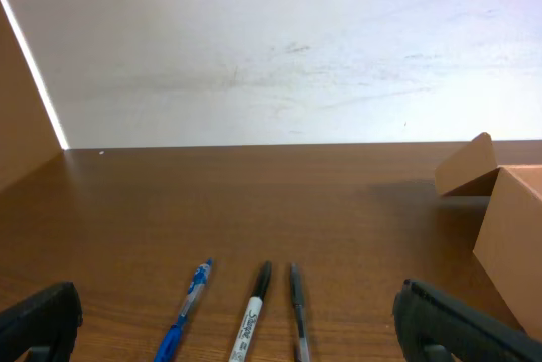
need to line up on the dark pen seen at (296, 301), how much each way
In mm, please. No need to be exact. 49 millimetres to the right, 154 millimetres down
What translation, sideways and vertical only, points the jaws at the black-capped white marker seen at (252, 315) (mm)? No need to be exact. 9 millimetres to the right, 155 millimetres down
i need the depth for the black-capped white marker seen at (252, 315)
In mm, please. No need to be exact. 281 millimetres
